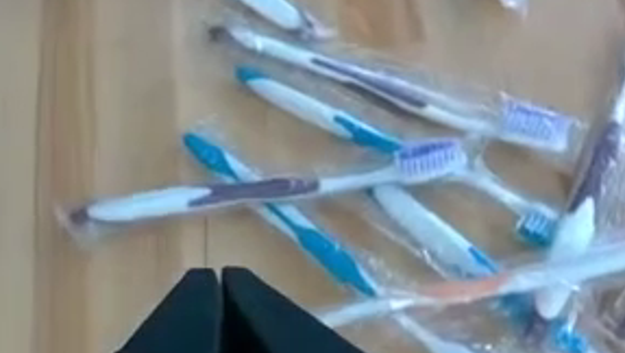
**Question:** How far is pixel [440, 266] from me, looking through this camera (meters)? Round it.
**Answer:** 0.33 meters

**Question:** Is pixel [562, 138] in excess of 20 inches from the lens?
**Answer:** no

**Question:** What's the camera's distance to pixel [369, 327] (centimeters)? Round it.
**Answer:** 32 centimeters

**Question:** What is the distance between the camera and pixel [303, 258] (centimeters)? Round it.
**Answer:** 33 centimeters

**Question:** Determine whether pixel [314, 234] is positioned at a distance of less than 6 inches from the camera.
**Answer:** no

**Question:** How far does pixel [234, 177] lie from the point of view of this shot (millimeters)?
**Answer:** 347 millimeters

